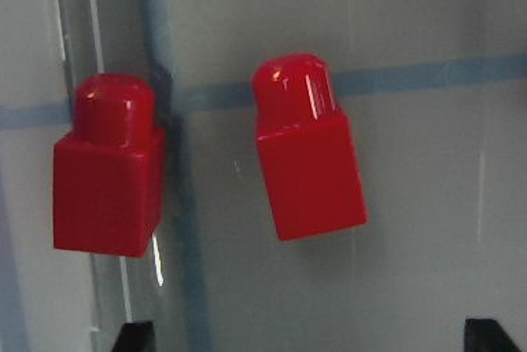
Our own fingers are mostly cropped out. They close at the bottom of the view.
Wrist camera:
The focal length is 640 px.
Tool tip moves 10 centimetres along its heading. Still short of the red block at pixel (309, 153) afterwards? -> No
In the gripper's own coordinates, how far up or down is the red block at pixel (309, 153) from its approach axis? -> 4.0 centimetres up
